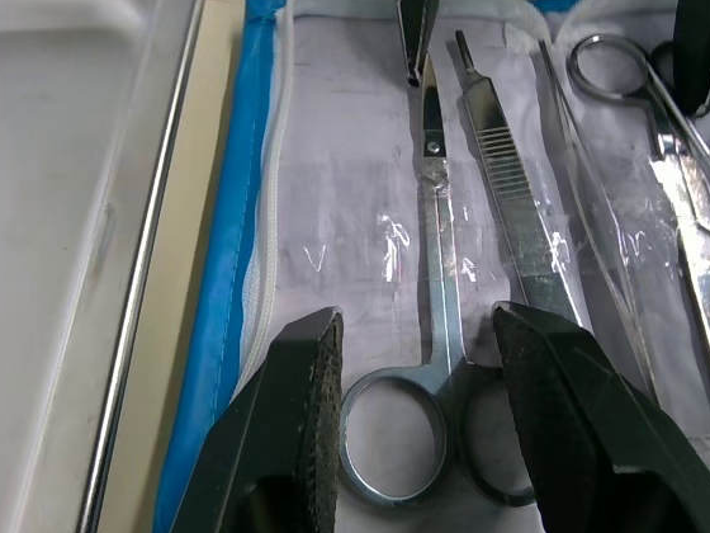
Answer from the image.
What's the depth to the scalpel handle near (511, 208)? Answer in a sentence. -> The scalpel handle near (511, 208) sits about 0.116 m away.
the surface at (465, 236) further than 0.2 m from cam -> No.
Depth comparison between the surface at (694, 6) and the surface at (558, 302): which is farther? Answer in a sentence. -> The farther one is the surface at (694, 6).
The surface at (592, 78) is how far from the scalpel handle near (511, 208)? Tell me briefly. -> Approximately 0.054 m.
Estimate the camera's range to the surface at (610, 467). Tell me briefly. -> Looks like 0.056 m.
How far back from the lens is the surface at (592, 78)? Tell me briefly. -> 0.137 m.
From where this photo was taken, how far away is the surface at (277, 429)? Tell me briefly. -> Roughly 0.062 m from the viewpoint.
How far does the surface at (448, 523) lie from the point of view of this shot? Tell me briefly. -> Depth: 0.089 m.
